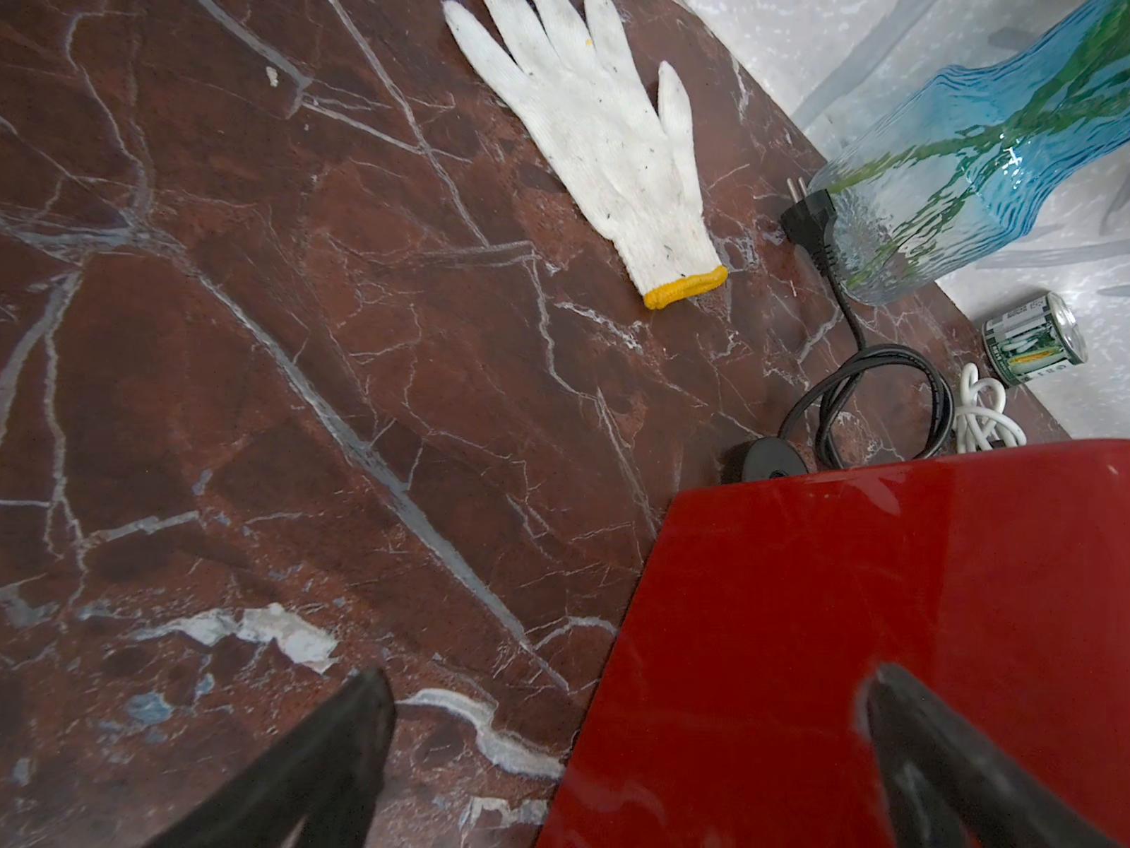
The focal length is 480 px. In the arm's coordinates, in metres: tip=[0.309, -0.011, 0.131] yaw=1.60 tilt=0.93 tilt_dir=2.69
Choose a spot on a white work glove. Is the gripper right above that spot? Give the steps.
White work glove: at (619, 151)
Where the gripper would land: (472, 640)
Offset right in the image ≈ 0.058 m
Offset up in the image ≈ 0.254 m
Image right, in the arm's axes = (cos(yaw), sin(yaw)) = (cos(1.60), sin(1.60)) = (-0.029, 1.000)
Image up, in the arm's axes = (-sin(yaw), cos(yaw)) = (-1.000, -0.029)
Move = offset right × image right + offset up × image up = 0.058 × (-0.029, 1.000) + 0.254 × (-1.000, -0.029) = (-0.256, 0.051) m
Target = tip + move = (0.309, -0.011) + (-0.256, 0.051) = (0.053, 0.040) m
Distance to move = √((-0.256)² + 0.051²) = 0.261 m
Lined up (within 0.02 m)? 0.261 ≥ 0.02, so no
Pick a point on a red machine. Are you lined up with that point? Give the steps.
Red machine: at (1080, 584)
Where the gripper would land: (472, 640)
Offset right in the image ≈ 0.099 m
Offset up in the image ≈ 0.018 m
Image right, in the arm's axes = (cos(yaw), sin(yaw)) = (cos(1.60), sin(1.60)) = (-0.029, 1.000)
Image up, in the arm's axes = (-sin(yaw), cos(yaw)) = (-1.000, -0.029)
Move = offset right × image right + offset up × image up = 0.099 × (-0.029, 1.000) + 0.018 × (-1.000, -0.029) = (-0.021, 0.098) m
Target = tip + move = (0.309, -0.011) + (-0.021, 0.098) = (0.288, 0.087) m
Distance to move = √((-0.021)² + 0.098²) = 0.100 m
Lined up (within 0.02 m)? 0.100 ≥ 0.02, so no
